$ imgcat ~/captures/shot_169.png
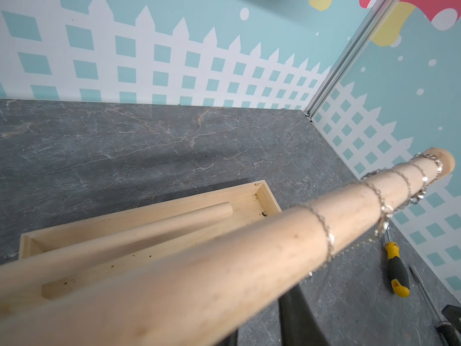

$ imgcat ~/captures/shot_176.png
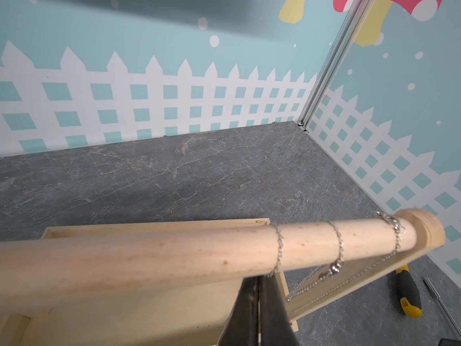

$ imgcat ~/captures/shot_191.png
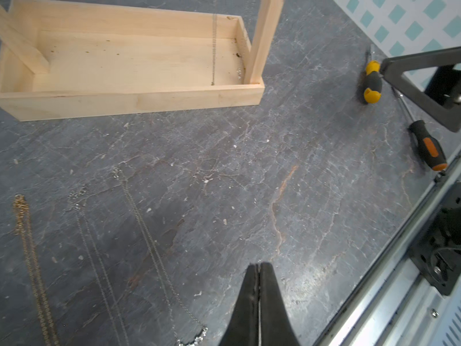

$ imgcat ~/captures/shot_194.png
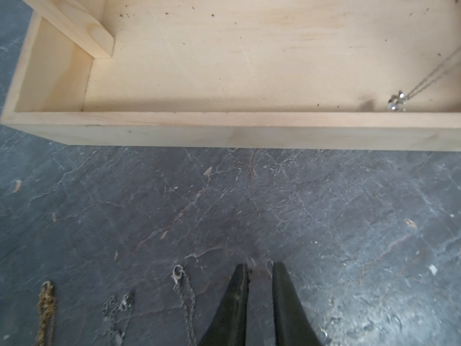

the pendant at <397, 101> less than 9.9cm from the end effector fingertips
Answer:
no
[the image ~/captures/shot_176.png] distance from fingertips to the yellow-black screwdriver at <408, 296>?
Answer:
Around 39.3cm, I'd say.
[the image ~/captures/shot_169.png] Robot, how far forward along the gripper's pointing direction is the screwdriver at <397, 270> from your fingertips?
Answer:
The screwdriver at <397, 270> is 19.7cm ahead.
